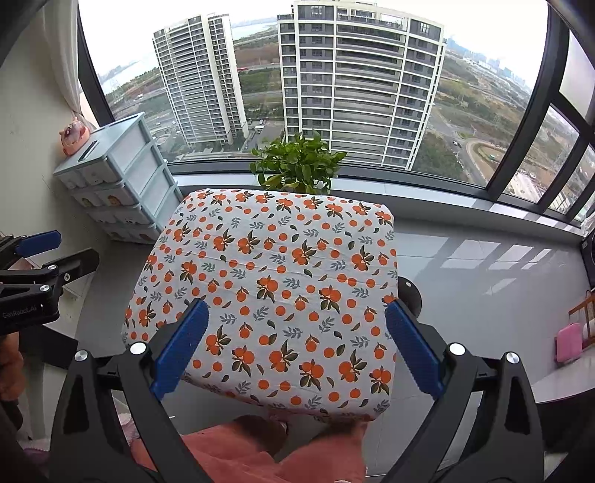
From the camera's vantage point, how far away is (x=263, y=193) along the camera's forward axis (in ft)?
2.196

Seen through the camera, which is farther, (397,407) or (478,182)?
(478,182)

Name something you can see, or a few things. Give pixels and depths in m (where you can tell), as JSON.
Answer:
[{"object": "dark-framed window", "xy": [521, 148]}, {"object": "pink case", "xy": [568, 347]}, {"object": "floor", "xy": [483, 268], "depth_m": 1.158}]

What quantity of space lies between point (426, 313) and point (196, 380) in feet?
3.659

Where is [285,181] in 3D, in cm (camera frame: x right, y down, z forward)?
(-6.0, -28.7, 109.9)

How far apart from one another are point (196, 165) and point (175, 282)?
120.3cm

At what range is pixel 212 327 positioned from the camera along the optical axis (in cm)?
44.2

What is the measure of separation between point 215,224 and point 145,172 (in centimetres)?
81.8

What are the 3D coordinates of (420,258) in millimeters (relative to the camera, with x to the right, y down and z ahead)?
(735, 110, 1227)

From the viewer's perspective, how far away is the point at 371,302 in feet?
1.514

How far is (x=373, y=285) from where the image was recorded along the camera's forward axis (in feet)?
1.585

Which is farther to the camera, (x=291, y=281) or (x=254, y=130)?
(x=254, y=130)

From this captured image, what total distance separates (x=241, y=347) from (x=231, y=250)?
0.772 feet

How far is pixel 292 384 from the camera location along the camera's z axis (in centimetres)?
37.4

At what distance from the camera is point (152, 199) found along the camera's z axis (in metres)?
1.109

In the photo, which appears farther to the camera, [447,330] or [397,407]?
[447,330]

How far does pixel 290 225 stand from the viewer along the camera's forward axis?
0.581 m

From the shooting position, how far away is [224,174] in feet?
4.524
